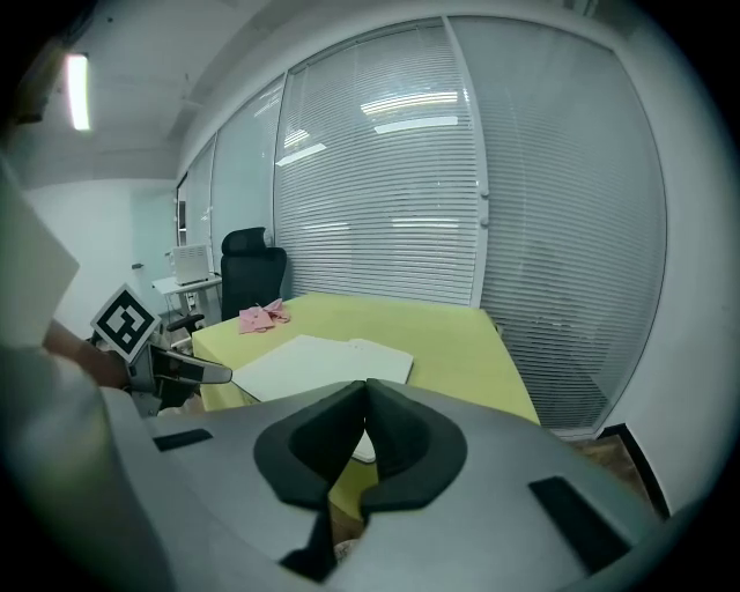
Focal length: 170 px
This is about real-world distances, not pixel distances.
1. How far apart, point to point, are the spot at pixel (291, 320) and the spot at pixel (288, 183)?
approx. 796 millimeters
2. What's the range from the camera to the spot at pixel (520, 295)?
approx. 546 millimeters
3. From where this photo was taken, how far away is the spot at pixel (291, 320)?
approx. 505 millimeters
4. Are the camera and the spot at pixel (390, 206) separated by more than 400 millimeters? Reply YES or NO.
YES
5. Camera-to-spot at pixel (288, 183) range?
approx. 822 millimeters
